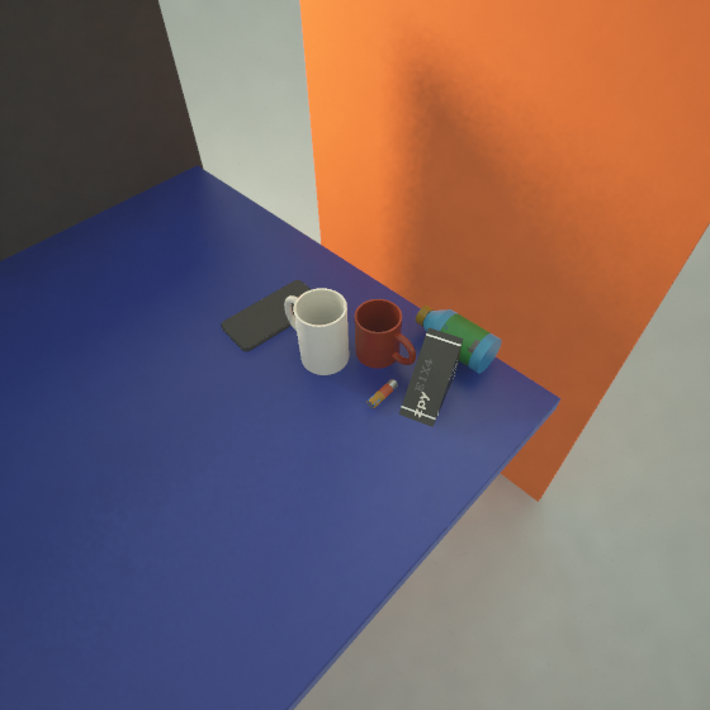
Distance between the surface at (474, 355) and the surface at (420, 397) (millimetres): 95
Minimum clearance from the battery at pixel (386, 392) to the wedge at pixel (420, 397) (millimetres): 17
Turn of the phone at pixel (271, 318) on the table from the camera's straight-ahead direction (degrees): 51
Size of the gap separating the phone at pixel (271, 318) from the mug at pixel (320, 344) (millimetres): 28
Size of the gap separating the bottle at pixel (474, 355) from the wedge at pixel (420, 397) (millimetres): 8
